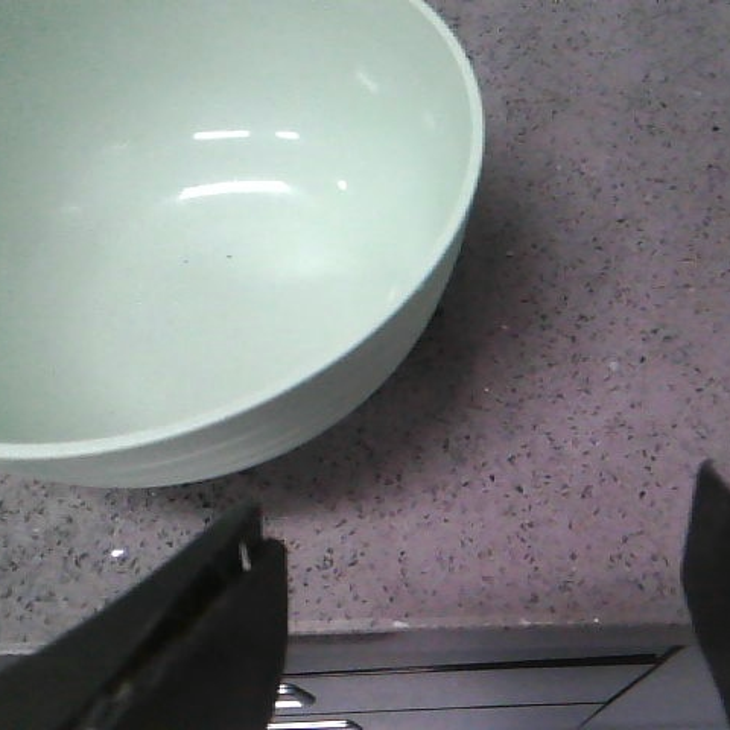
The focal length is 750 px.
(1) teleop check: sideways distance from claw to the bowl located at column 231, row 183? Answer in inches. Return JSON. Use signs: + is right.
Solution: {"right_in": -4}
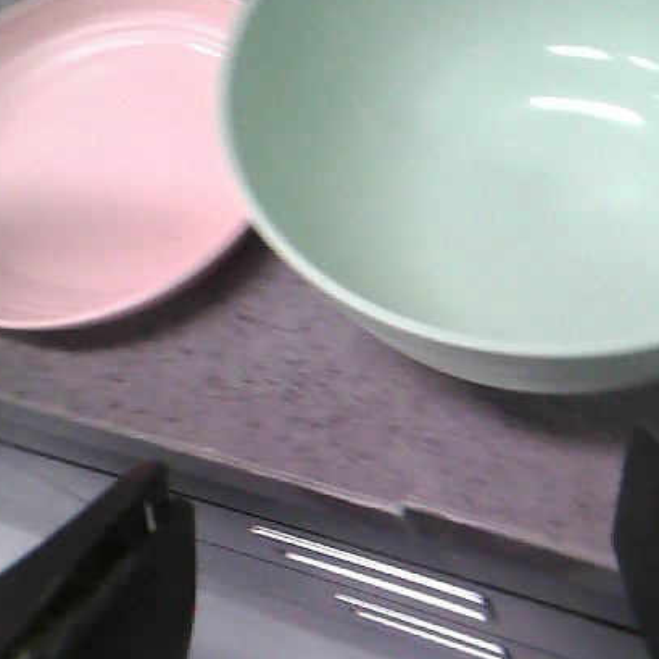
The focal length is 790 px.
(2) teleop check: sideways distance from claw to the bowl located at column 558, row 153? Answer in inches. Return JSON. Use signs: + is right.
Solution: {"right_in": 3}
